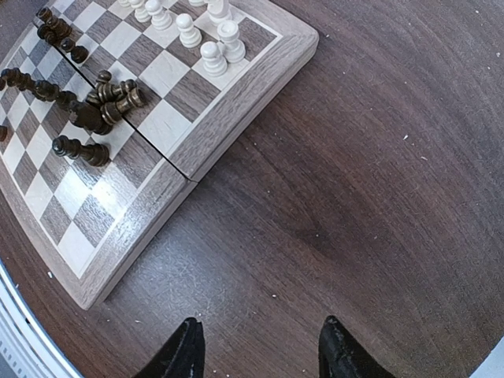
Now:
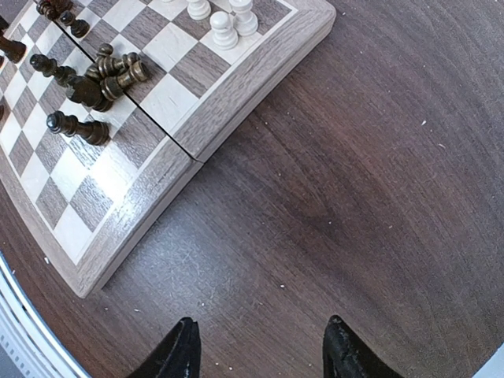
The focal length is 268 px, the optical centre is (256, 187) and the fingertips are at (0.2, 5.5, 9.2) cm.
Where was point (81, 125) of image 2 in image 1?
[84, 148]
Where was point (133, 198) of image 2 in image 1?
[133, 216]
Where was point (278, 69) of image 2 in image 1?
[264, 93]
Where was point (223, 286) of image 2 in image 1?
[218, 297]
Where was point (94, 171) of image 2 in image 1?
[95, 190]
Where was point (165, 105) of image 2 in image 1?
[161, 129]
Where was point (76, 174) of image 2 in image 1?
[79, 193]
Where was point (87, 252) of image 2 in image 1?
[89, 266]
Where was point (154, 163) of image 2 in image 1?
[152, 183]
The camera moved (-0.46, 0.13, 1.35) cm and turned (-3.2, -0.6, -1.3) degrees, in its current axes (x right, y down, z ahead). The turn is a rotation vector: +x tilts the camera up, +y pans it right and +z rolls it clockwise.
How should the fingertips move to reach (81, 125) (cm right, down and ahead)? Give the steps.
Same point in image 1: (84, 148)
Lens distortion: too large to triangulate
Depth ≈ 13.4 cm
Right of the camera ≈ -10.4 cm
Down from the camera ≈ -3.7 cm
From the fingertips = (right, down, depth) - fingertips = (-10.4, -3.7, 13.4) - (0.2, 5.5, 9.2) = (-10.6, -9.2, 4.2) cm
Is that point where the fingertips would close? no
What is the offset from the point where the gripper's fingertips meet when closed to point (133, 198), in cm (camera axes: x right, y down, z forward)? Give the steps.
Same point in image 1: (133, 216)
Lens distortion: too large to triangulate
Depth ≈ 15.9 cm
Right of the camera ≈ -7.8 cm
Down from the camera ≈ 0.7 cm
From the fingertips = (right, down, depth) - fingertips = (-7.8, 0.7, 15.9) - (0.2, 5.5, 9.2) = (-8.0, -4.8, 6.7) cm
Is that point where the fingertips would close? no
